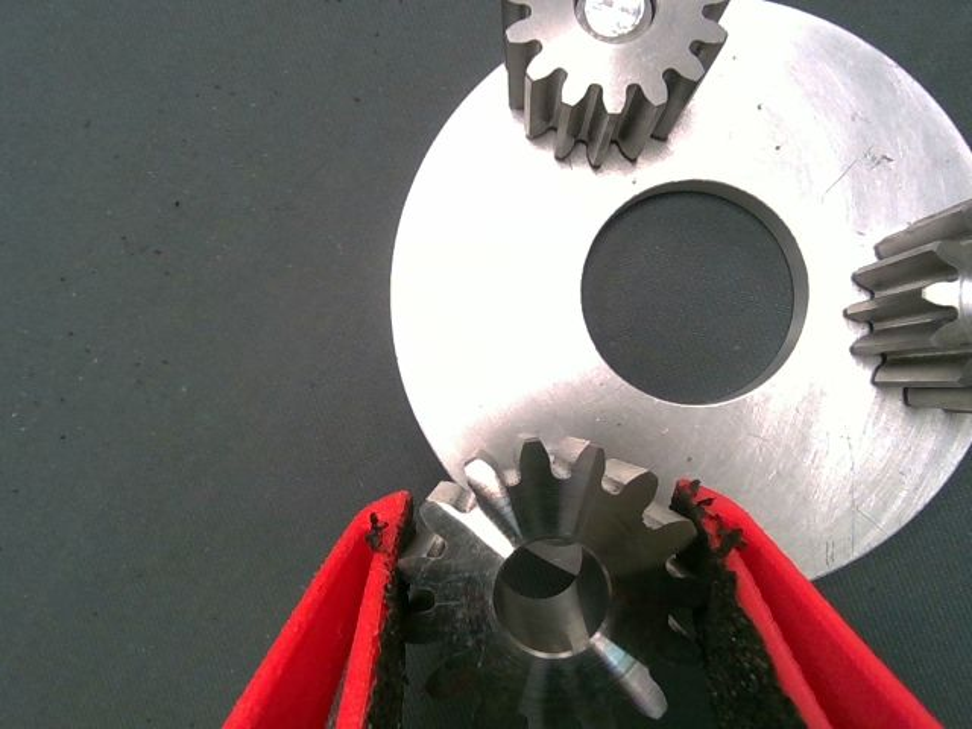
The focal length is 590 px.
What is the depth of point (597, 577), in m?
0.083
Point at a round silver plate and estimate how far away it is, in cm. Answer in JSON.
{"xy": [805, 128], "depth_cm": 13.2}
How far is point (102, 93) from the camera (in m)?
0.147
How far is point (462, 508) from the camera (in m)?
0.083
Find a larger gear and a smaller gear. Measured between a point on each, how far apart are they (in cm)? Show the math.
Larger gear: at (605, 72), depth ≈ 10.7 cm
Smaller gear: at (916, 312), depth ≈ 11.5 cm
Gap across the image ≈ 7.7 cm
Depth gap = 11.5 - 10.7 = 0.8 cm
Straight-line distance = sqrt(gap across the image^2 + depth gap^2) = sqrt(7.7^2 + 0.8^2) = 7.7 cm
